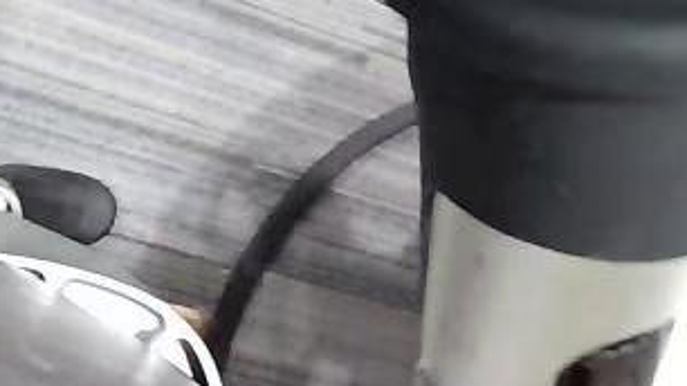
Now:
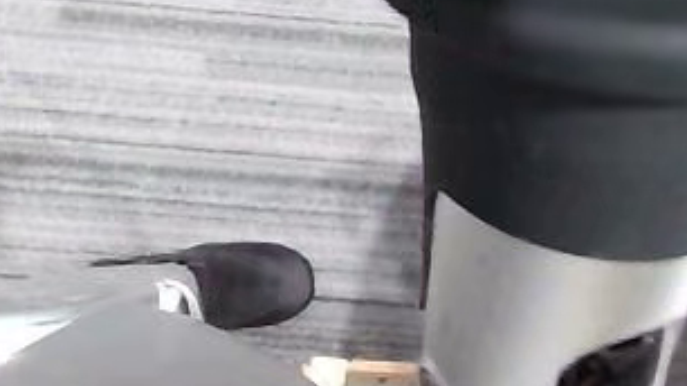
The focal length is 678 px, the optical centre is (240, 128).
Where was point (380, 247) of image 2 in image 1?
[184, 201]
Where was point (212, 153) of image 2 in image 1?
[49, 81]
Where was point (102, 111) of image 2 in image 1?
out of view
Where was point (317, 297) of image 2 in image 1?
[115, 233]
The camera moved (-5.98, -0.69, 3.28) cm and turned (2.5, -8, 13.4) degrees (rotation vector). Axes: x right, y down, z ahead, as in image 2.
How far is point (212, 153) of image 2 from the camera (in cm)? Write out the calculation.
Match in image 1: (49, 81)
Lens distortion: small
With the camera's turn undone = (49, 81) rotated by (-2.5, 8, -13.4) degrees = (145, 145)
Shift in x = 145 - 212 = -67 px
Pixels from centre = 145 - 240 = -95 px
Depth = (focal length × move right - pixels from centre × move ahead) / shift = (678 × (-5.98) - (-95) × 3.28) / (-67) = (-4054.44 - (-311.6)) / (-67) = -3742.84 / (-67) = 55.9 cm
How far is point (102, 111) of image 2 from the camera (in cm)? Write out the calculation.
Match in image 1: out of view, so can't triangulate
Depth by eye ≈ 56.9 cm
